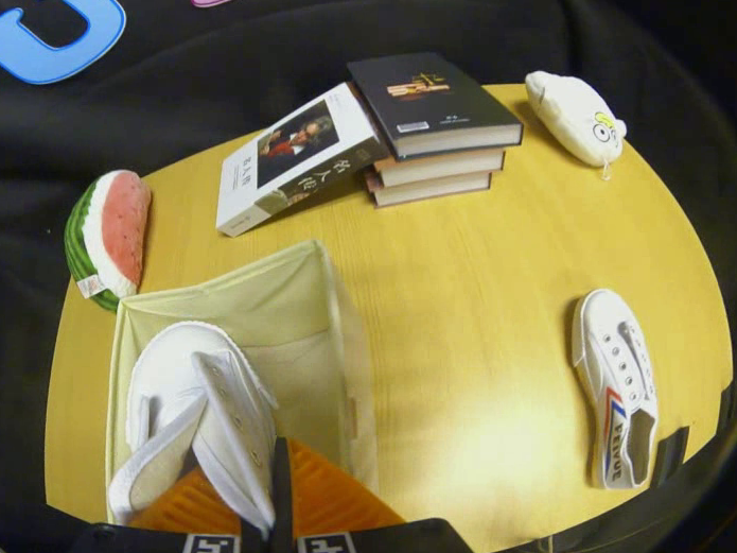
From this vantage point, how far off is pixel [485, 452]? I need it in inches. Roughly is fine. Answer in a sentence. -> Pixel [485, 452] sits about 12 inches away.
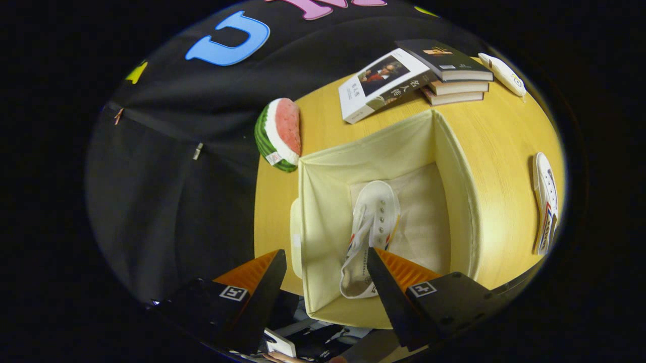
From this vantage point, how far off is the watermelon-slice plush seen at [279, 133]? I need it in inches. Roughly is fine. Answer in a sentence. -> The watermelon-slice plush seen at [279, 133] sits about 16 inches away.
